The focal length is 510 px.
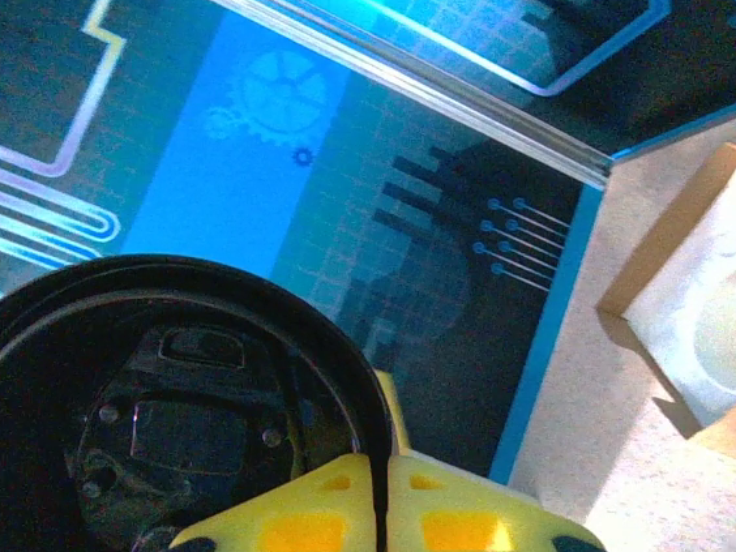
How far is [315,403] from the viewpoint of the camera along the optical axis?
0.105 metres

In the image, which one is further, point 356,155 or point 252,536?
point 356,155

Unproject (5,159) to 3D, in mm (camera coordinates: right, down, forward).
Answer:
(-457, -146, 648)

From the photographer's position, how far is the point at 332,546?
70 mm

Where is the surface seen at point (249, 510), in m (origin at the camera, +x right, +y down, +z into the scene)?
(-0.016, 0.032, 0.069)

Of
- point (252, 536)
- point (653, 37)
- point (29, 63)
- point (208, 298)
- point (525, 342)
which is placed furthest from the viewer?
point (525, 342)

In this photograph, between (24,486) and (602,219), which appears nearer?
(24,486)

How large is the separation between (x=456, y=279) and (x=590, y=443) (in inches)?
11.78

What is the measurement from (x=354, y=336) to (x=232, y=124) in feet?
1.120

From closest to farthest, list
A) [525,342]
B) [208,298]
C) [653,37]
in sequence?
[208,298] → [653,37] → [525,342]

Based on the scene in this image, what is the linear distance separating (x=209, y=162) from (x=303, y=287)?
0.215 metres

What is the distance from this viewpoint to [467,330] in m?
0.773

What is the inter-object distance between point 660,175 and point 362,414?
68.7 centimetres

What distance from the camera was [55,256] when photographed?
0.653 meters

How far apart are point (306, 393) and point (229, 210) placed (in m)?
0.640

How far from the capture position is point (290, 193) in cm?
73.0

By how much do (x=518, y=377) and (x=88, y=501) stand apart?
748mm

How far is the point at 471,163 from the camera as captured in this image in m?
0.793

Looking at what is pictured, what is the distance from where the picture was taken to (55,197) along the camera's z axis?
0.658 metres

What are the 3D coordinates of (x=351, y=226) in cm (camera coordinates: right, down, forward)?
(-2.4, -7.2, 74.6)

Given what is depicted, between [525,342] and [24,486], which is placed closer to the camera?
[24,486]

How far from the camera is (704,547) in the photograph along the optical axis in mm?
405

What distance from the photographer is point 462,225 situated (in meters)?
0.783
